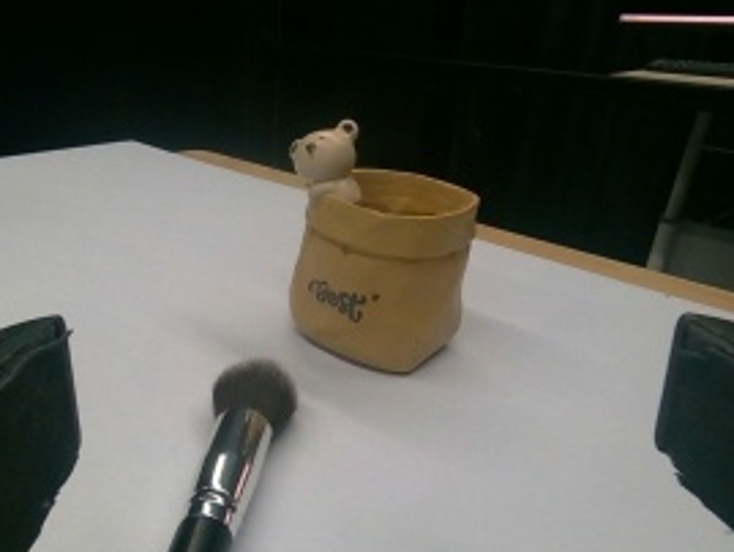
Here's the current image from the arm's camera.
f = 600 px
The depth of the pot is 252 mm.
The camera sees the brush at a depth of 180 mm.
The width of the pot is 75 mm.
